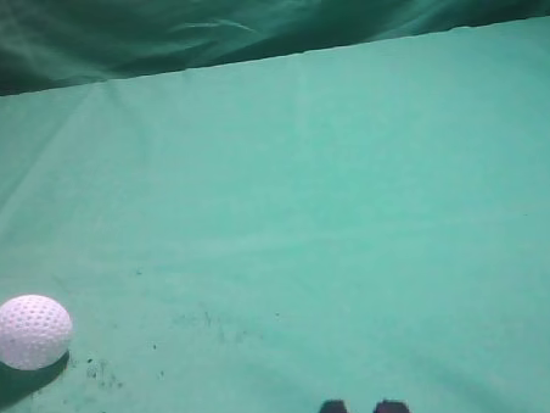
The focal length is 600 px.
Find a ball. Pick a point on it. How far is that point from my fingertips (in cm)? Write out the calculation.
Where the fingertips would meet: at (357, 395), depth ~ 12.1 cm
Ball: at (31, 330), depth ~ 31.2 cm
Ahead = object depth - fingertip depth = 31.2 - 12.1 = 19.1 cm
Right of the fingertips ~ -17.1 cm
Down from the fingertips ~ 0.6 cm
Total distance = sqrt(ahead**2 + right**2 + down**2) = sqrt(19.1**2 + (-17.1)**2 + 0.6**2) = 25.6 cm
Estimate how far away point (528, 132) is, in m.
0.483
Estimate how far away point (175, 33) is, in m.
0.713
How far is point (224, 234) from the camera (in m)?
0.418
